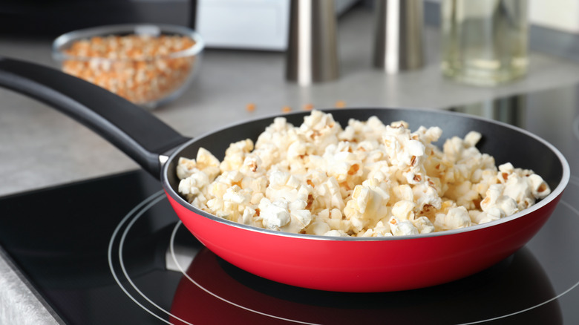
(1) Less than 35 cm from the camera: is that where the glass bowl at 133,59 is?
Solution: nope
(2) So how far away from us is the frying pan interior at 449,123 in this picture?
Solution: It's roughly 61.1 cm from the lens.
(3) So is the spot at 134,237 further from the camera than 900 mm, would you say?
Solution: nope
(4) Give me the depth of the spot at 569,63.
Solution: That's 97.1 cm.
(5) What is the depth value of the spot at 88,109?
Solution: 58.5 cm from the camera.
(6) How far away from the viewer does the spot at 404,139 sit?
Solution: It's 51.3 cm away.
